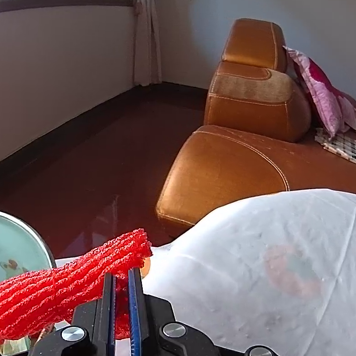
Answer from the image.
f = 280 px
Which is nearer to us in this shot, the spot at <62, 239> or the brown leather sofa at <249, 156>?
1: the brown leather sofa at <249, 156>
2: the spot at <62, 239>
1
How do the spot at <327, 301> and the spot at <284, 165> compare, which is closer to the camera?
1: the spot at <327, 301>
2: the spot at <284, 165>
1
depth of the spot at <209, 39>
1: 472.8 centimetres
2: 231.7 centimetres
2
Of the spot at <265, 302> and the spot at <248, 172>, which has the smaller depth?
1: the spot at <248, 172>
2: the spot at <265, 302>
2
Estimate how far from the lens the spot at <179, 77> is.
1: 256.2 centimetres
2: 70.3 centimetres
3: 489.1 centimetres
4: 134.3 centimetres
1
In three-dimensional space, how far apart are the brown leather sofa at <249, 156> and the spot at <209, 39>?
1: 895.4 centimetres
2: 185.3 centimetres
3: 529.7 centimetres
4: 313.3 centimetres
2
